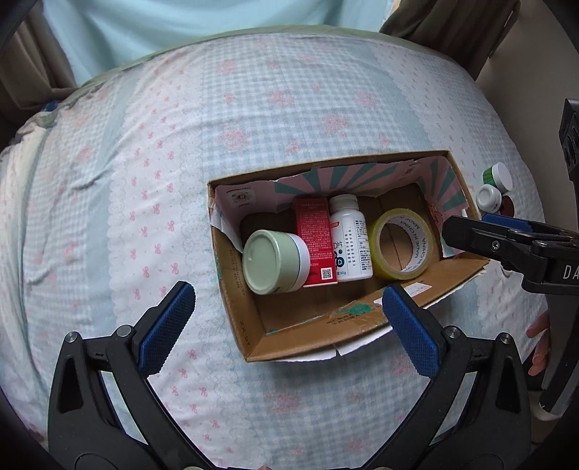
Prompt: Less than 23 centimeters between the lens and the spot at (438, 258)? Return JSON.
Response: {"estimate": false}

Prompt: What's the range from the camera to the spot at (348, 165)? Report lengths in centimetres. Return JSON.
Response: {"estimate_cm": 23.3}

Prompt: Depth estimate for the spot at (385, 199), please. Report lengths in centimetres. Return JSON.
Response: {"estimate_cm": 31.7}

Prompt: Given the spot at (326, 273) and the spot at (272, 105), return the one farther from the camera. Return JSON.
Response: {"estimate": "spot at (272, 105)"}

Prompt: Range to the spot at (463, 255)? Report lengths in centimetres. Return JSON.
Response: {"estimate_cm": 25.0}

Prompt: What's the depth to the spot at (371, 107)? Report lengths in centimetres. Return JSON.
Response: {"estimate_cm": 37.2}

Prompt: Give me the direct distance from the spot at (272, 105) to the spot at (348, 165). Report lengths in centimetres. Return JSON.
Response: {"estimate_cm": 21.0}

